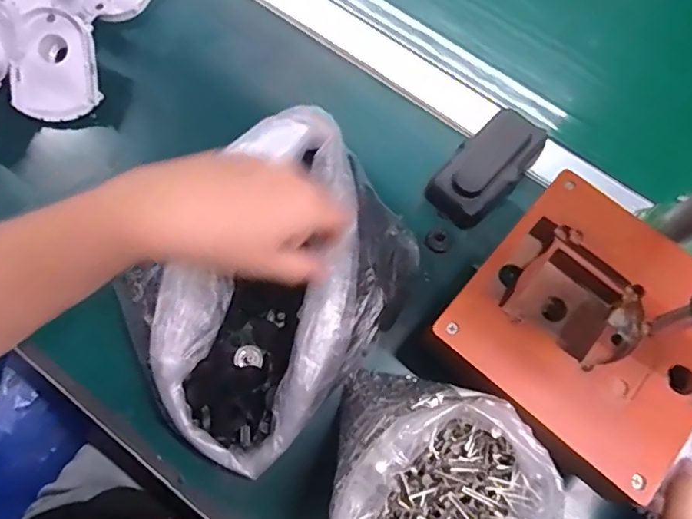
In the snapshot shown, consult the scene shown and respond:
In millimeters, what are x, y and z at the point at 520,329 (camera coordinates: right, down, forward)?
(107, 43, 328)

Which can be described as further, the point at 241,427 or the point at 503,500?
the point at 241,427

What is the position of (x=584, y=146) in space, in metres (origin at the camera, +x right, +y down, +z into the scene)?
(0.502, -0.238, 1.119)

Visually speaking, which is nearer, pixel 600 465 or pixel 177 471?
pixel 600 465

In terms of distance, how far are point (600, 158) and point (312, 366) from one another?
976mm

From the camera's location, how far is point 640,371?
0.318 meters

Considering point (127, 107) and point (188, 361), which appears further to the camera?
point (127, 107)

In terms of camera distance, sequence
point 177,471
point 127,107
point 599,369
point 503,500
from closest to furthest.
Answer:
point 503,500 < point 599,369 < point 177,471 < point 127,107

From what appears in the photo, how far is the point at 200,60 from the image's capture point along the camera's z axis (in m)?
0.464

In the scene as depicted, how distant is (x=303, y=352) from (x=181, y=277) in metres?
0.096

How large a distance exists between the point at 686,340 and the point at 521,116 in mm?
209

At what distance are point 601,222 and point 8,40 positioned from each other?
0.455 metres

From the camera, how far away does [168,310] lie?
34.7 centimetres

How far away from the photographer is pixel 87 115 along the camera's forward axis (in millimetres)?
431

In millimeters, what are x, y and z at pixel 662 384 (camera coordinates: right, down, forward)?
(187, 74, 315)

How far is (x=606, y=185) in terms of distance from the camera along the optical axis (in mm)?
468

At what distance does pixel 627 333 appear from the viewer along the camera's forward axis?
33.6 centimetres

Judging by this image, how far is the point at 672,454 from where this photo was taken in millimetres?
304

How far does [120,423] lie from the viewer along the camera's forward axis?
359 millimetres

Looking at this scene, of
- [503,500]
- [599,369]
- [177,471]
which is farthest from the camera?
[177,471]

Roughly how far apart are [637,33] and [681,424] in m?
0.866

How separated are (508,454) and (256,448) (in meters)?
0.156

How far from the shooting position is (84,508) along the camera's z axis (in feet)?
1.499
